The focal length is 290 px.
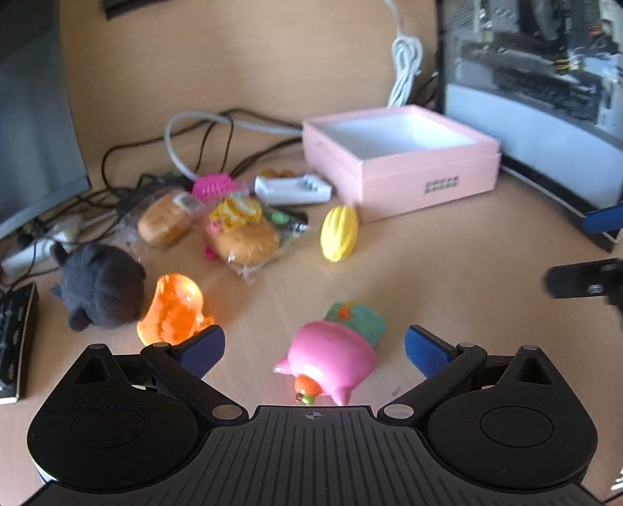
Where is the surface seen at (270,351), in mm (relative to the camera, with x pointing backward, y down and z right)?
(-188, 58, -28)

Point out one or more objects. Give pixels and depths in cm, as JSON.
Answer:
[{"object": "dark plush", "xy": [101, 288], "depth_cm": 17.5}, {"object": "white charger", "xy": [292, 189], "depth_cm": 32.7}, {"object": "open pink box", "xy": [401, 155], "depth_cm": 25.3}, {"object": "orange toy", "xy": [171, 309], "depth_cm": 18.7}, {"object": "yellow corn toy", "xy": [338, 233], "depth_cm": 23.9}]

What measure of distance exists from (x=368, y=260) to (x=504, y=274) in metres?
0.122

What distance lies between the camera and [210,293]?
0.235 m

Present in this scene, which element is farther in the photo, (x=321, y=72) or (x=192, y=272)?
(x=321, y=72)

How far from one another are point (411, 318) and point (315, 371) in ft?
0.298

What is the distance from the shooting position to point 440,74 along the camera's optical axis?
373 mm

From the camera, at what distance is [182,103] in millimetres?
349

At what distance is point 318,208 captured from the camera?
323 millimetres

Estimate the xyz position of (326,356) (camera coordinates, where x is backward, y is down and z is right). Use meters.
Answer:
(-0.136, 0.044, 0.007)

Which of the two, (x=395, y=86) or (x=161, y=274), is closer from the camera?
(x=161, y=274)

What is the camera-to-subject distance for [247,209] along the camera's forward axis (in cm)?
25.8

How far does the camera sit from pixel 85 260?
0.175 metres

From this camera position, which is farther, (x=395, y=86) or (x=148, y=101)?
(x=395, y=86)

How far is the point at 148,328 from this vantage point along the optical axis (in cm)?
17.4

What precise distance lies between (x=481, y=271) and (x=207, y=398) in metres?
0.231

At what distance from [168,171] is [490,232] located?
1.447 ft

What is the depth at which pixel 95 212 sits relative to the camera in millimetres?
376
